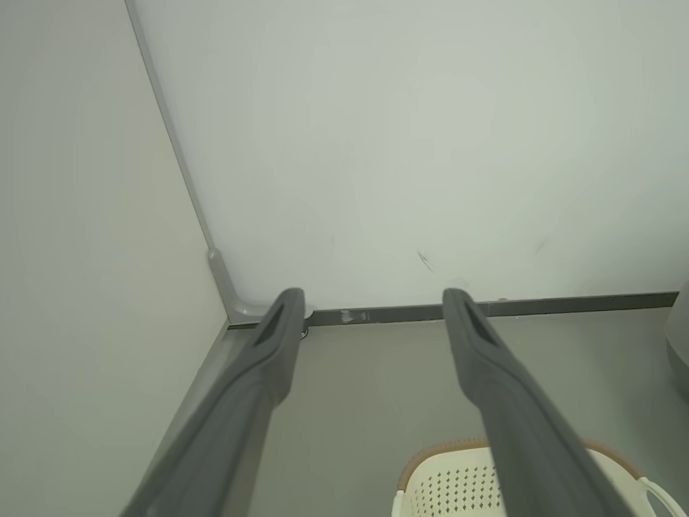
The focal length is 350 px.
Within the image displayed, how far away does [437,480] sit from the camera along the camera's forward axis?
1.491 ft

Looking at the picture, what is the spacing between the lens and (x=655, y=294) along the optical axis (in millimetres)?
789

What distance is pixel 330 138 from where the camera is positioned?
0.721m

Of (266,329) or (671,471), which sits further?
(671,471)

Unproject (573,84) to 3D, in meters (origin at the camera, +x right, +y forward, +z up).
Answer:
(0.431, 0.612, 0.331)

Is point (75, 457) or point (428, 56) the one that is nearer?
point (75, 457)

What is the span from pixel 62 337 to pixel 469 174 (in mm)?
725

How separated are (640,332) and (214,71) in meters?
1.100

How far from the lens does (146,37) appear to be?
0.678 meters

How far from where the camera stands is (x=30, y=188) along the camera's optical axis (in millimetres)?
435

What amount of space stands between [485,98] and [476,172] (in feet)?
0.466

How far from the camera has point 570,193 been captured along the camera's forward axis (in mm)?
705

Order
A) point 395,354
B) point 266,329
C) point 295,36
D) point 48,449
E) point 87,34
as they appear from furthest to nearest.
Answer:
point 395,354 > point 295,36 > point 87,34 > point 48,449 > point 266,329

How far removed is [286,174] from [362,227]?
7.90 inches

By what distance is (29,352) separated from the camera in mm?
409

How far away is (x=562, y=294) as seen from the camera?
0.823 meters

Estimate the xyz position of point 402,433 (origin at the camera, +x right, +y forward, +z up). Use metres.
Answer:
(0.108, 0.629, -0.330)

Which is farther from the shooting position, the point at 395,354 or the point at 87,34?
the point at 395,354

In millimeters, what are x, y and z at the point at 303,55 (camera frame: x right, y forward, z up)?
(-74, 661, 376)

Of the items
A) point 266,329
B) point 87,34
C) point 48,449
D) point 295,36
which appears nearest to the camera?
point 266,329

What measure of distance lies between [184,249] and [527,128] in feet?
2.418

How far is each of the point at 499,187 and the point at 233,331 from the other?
723 mm

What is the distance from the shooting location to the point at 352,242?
82.2 centimetres
